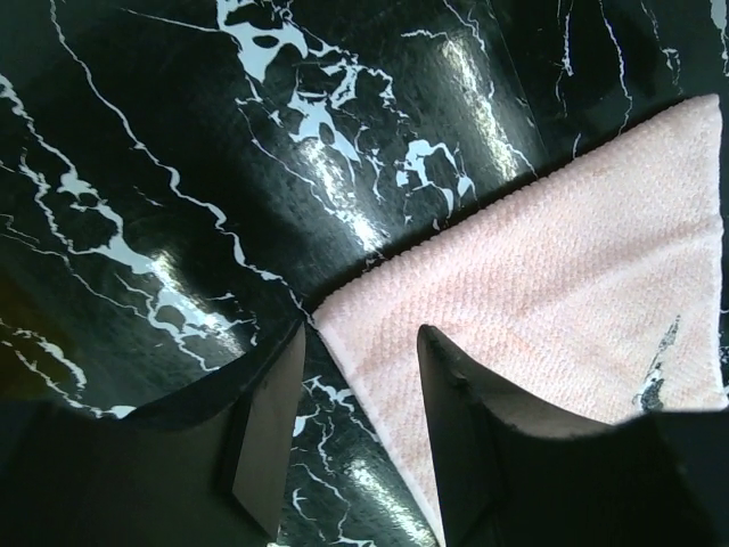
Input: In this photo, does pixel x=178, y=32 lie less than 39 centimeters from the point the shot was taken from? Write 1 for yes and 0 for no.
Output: 1
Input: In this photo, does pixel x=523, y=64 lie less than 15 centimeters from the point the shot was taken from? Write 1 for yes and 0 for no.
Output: 0
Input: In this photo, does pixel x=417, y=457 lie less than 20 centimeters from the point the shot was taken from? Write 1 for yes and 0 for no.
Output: 0
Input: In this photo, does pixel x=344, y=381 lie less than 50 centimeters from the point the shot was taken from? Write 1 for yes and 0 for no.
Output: 1
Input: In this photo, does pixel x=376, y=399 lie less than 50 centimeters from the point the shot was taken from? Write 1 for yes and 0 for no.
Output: 1
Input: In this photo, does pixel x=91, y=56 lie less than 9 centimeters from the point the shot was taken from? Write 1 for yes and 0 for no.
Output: 0
